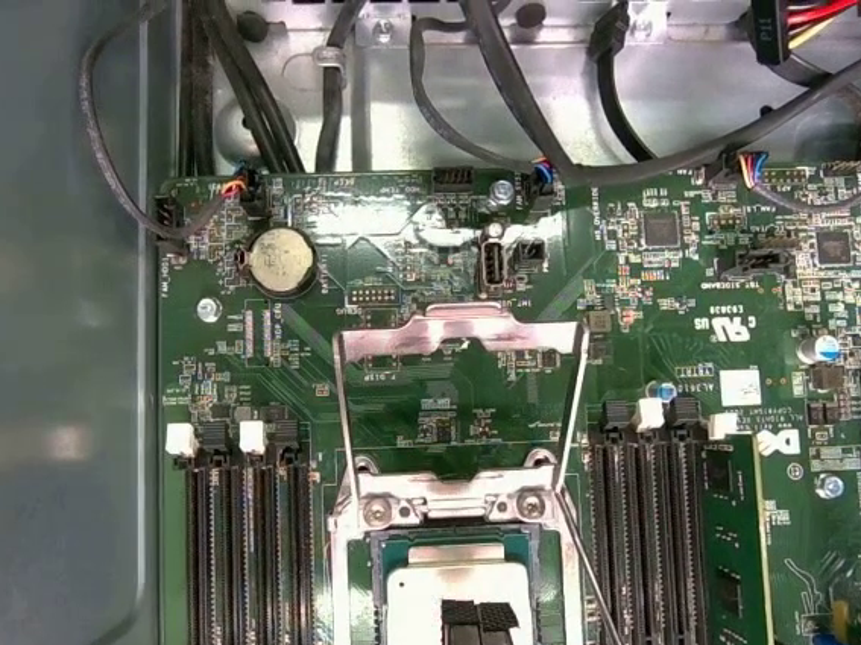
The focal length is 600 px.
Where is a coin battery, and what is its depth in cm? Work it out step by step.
Position in the image: (283, 263)
Opposite edges: (255, 234), (309, 287)
Apparent size = √((309 − 255)² + (287 − 234)²) = 76 px
True size ≈ 2.4 cm
Distance from the camera = focal length × true size / apparent size = 600 × 2.4 / 76 = 18.9 cm
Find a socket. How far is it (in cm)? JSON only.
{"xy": [565, 594], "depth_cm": 18.4}
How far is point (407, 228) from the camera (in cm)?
19.4
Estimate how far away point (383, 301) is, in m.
0.191
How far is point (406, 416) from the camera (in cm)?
18.8
